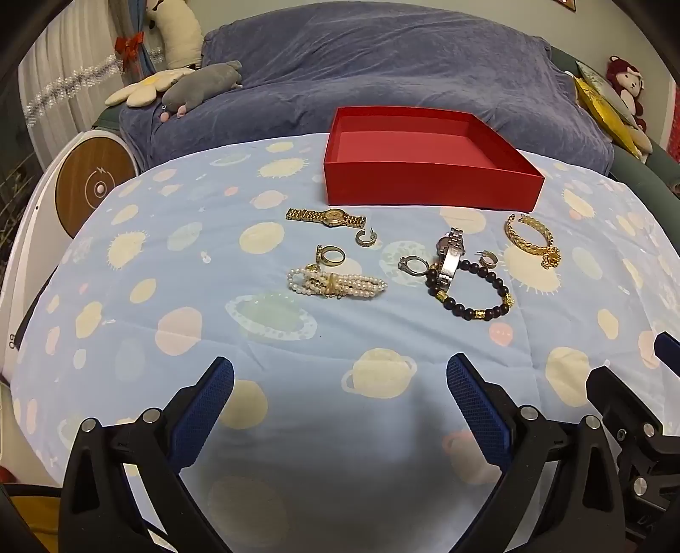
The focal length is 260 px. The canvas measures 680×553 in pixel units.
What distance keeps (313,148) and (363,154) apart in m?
0.084

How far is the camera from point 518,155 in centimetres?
24.5

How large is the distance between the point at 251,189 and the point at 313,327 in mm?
214

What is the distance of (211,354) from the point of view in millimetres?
164

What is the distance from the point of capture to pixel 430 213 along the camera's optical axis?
245 millimetres

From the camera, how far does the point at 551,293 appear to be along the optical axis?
0.175m

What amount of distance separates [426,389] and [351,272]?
0.104 m

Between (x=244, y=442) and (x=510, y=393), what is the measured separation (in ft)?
0.541

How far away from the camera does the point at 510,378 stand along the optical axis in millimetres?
137

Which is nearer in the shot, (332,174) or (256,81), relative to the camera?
(332,174)

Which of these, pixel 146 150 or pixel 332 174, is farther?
pixel 146 150

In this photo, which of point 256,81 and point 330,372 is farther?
point 256,81

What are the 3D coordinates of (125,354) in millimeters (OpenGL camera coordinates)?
(-185, -58, -163)

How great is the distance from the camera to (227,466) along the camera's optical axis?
0.379 feet

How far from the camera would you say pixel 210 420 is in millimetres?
84

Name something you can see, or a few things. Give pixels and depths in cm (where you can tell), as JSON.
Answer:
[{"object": "light blue cloth", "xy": [212, 340], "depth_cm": 17.1}, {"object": "blue cover", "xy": [382, 63], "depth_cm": 85.1}, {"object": "silver watch", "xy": [450, 257], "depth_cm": 18.4}, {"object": "empty red box", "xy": [429, 187], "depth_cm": 23.5}, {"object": "pearl bracelet", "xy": [336, 285]}, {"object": "dark bead bracelet", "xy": [471, 294]}]

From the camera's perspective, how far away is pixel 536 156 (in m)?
0.369

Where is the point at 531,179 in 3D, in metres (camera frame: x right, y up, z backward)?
(0.200, 0.113, -0.208)
